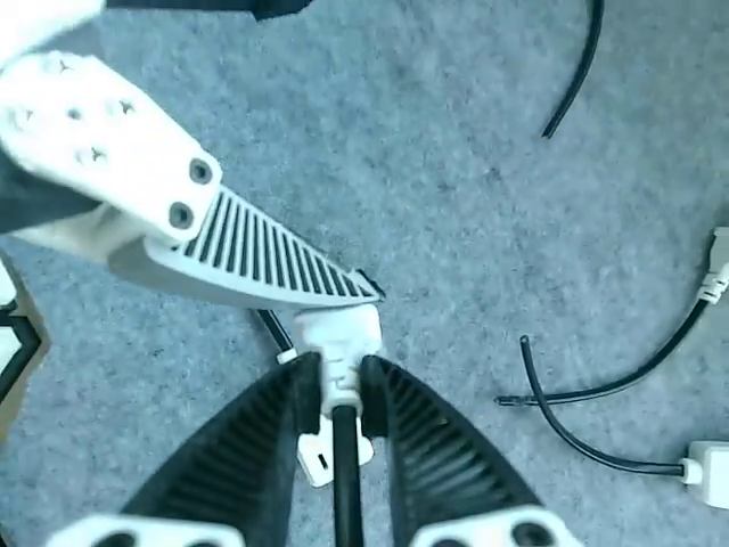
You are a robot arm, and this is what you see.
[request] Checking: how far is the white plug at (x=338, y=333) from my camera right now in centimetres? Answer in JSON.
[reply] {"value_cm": 13.7}
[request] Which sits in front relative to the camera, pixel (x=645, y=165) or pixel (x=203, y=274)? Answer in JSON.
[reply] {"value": "pixel (x=203, y=274)"}
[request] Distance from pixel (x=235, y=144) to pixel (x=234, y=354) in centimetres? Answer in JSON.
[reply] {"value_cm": 9.4}
